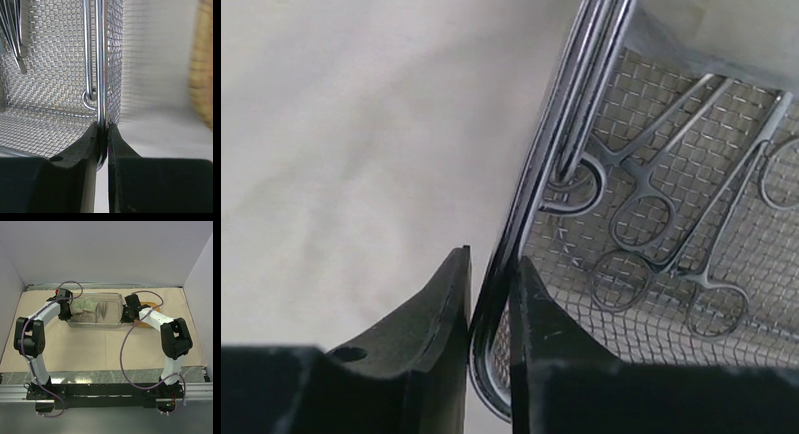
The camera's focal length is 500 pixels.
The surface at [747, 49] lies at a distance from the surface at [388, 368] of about 14.7 cm.
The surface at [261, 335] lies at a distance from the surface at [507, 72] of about 15.5 cm.
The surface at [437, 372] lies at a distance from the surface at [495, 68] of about 12.2 cm.
